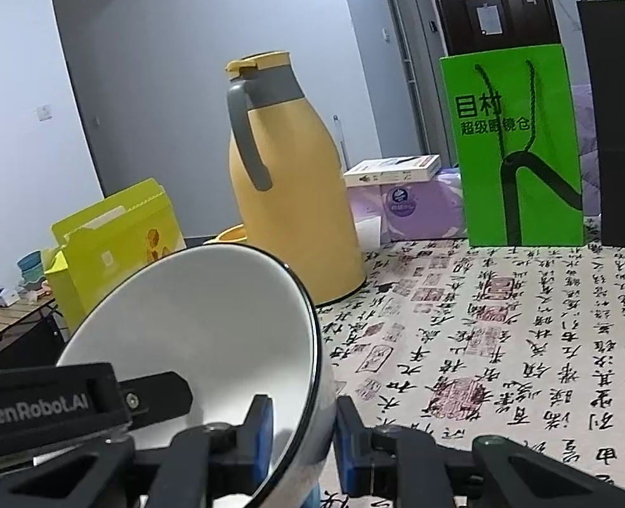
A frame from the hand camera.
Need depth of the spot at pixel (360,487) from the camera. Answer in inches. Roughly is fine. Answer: 3 in
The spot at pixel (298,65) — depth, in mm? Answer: 2925 mm
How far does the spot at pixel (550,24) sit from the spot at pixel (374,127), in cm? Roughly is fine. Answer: 264 cm
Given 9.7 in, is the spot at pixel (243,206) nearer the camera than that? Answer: no
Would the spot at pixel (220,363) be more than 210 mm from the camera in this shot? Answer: no
